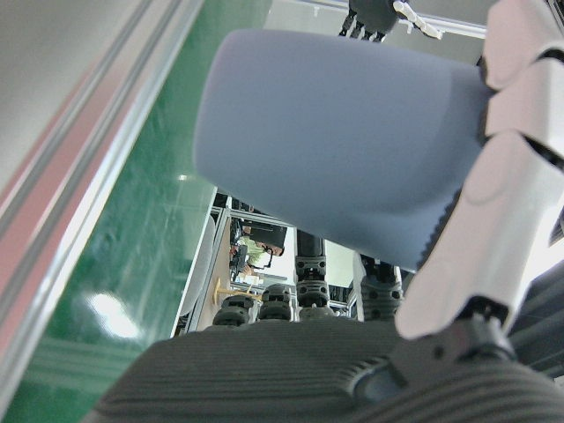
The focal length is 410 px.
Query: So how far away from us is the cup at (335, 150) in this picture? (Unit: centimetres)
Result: 11.8 centimetres
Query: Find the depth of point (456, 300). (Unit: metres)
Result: 0.073 metres
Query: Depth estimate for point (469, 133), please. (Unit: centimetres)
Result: 10.7 centimetres
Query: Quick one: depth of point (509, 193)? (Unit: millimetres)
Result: 74 millimetres
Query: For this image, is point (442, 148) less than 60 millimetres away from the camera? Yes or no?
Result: no
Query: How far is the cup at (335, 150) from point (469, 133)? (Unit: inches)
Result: 1.4 inches
